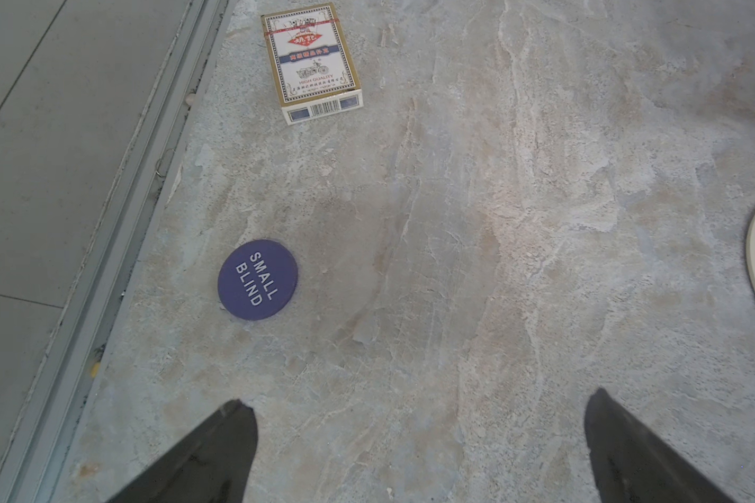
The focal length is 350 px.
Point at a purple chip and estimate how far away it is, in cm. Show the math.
Pixel: (257, 278)
Edges: (228, 256), (286, 303)
Span in pixels = √((286 − 228)² + (303 − 256)²) = 75 px
True span ≈ 4.7 cm
Depth = focal length × true span / span in pixels = 350 × 4.7 / 75 = 21.9 cm
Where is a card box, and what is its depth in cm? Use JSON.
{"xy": [311, 64], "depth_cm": 26.5}
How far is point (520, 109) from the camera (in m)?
0.284
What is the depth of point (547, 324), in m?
0.222
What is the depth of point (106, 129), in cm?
27.9
